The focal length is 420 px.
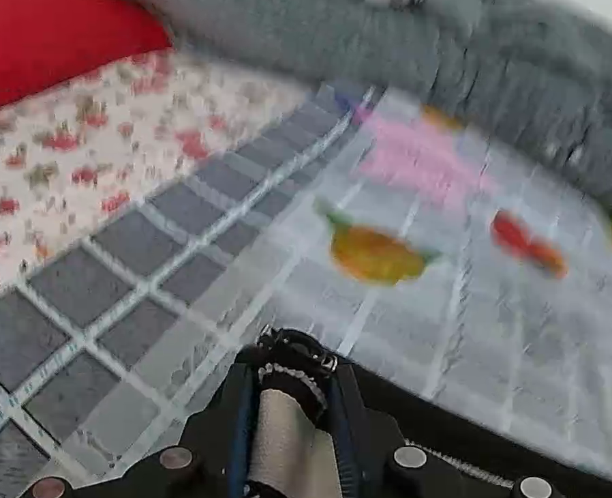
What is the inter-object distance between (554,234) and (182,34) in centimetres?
45.1

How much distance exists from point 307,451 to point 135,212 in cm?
15.6

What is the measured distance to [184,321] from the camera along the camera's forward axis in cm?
16.9

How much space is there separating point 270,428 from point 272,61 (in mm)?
404

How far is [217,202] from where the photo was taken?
0.237 meters

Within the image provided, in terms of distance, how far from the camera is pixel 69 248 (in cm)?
17.7

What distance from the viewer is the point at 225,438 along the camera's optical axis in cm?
8.2

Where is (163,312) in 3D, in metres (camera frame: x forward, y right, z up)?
(0.169, -0.061, -0.027)

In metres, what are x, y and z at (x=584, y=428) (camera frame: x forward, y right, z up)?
(0.183, 0.160, -0.099)

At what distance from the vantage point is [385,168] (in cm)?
33.3

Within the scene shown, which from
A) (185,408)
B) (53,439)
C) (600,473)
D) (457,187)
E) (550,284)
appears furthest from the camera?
(457,187)

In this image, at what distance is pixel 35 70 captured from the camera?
0.288m

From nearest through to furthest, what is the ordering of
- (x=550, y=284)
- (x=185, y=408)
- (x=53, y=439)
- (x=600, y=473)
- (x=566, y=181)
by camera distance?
(x=53, y=439), (x=185, y=408), (x=600, y=473), (x=550, y=284), (x=566, y=181)

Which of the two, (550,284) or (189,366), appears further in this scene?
(550,284)

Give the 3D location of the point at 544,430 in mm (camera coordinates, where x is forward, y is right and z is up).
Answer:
(176, 125, -92)

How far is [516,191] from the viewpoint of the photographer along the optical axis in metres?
0.372

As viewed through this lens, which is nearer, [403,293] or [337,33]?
[403,293]

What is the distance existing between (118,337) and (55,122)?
0.631 ft

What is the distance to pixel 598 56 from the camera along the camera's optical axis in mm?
376

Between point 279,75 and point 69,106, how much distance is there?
23.1 cm

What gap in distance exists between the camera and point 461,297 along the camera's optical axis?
0.237 m

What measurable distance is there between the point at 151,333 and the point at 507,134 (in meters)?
0.422
